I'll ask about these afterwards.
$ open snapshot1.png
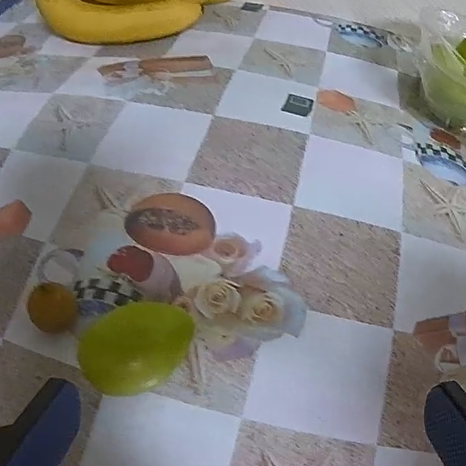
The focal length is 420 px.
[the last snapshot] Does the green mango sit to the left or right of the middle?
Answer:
Left
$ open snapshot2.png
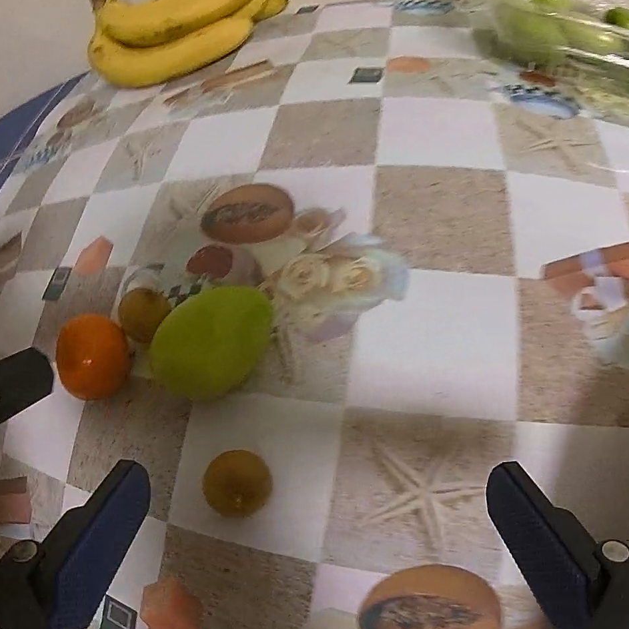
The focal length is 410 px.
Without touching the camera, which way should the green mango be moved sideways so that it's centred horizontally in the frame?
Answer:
Right
